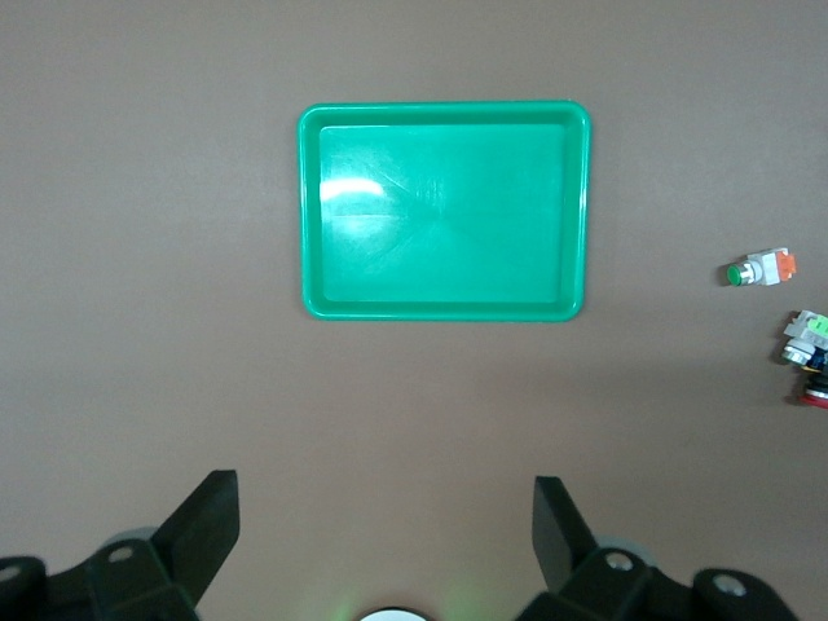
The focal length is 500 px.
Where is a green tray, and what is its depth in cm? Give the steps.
Pixel: (444, 212)
Edge pixels: (300, 212), (588, 212)
Apparent size = 588 - 300 = 288 px
Physical size ≈ 34.0 cm
Distance = focal length * physical size / apparent size = 500 * 34.0 / 288 = 59.0 cm
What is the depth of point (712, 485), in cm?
64.9
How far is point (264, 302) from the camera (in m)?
0.639
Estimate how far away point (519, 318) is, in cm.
60.2
